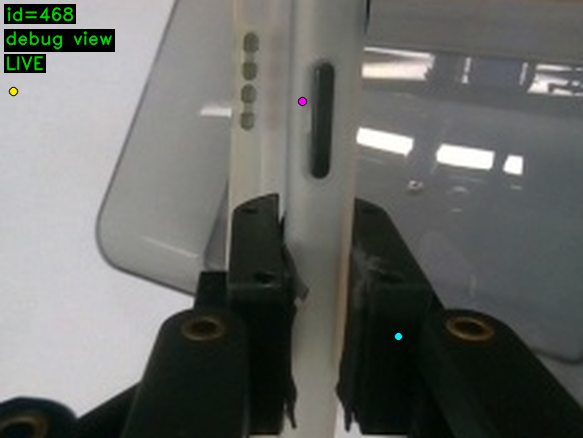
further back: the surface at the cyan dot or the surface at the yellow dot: the surface at the yellow dot
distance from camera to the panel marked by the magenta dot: 3.0 inches
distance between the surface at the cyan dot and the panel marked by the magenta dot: 1.4 inches
